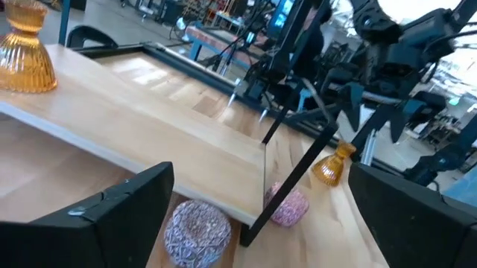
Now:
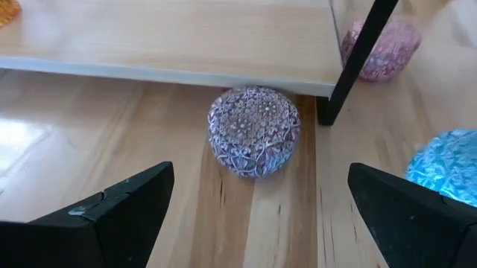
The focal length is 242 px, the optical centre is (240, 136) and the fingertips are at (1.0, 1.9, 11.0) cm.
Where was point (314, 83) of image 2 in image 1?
[244, 213]
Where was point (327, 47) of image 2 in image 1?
[255, 193]
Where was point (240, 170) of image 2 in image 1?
[182, 259]
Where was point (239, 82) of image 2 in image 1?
[198, 197]
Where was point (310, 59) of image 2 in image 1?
[245, 198]
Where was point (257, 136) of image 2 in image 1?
[202, 236]
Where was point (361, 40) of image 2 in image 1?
[277, 195]
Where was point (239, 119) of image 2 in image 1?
[193, 222]
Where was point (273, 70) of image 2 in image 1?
[222, 197]
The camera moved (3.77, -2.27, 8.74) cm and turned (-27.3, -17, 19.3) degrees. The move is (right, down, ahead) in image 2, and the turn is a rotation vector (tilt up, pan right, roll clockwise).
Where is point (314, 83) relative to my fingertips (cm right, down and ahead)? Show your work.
Same point in image 1: (244, 213)
Lens distortion: small, but the shift is too small to rely on once the turn is undone
Estimated depth: about 17.2 cm
Right of the camera = (x - centre x) * depth / focal length = (314 - 240) * 17.2 / 242 = 5.3 cm
Down from the camera = (y - centre y) * depth / focal length = (83 - 136) * 17.2 / 242 = -3.8 cm
From the fingertips = (right, down, depth) - fingertips = (5.3, -3.8, 17.2) - (1.0, 1.9, 11.0) = (4.3, -5.7, 6.2) cm
If I closed now, would that point be between the fingertips? no
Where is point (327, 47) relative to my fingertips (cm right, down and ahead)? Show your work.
Same point in image 1: (255, 193)
Lens distortion: small
Corrected for the turn = (255, 193) rotated by (27.3, 17, -19.3) degrees = (331, 54)
Disparity in y = 54 - 47 = 7 px, too small to triangulate
Estimated depth: about 19.1 cm
Right of the camera = (x - centre x) * depth / focal length = (327 - 240) * 19.1 / 242 = 6.9 cm
Down from the camera = (y - centre y) * depth / focal length = (47 - 136) * 19.1 / 242 = -7.0 cm
From the fingertips = (right, down, depth) - fingertips = (6.9, -7.0, 19.1) - (1.0, 1.9, 11.0) = (5.9, -8.9, 8.1) cm
If I closed now, would that point be between the fingertips? no
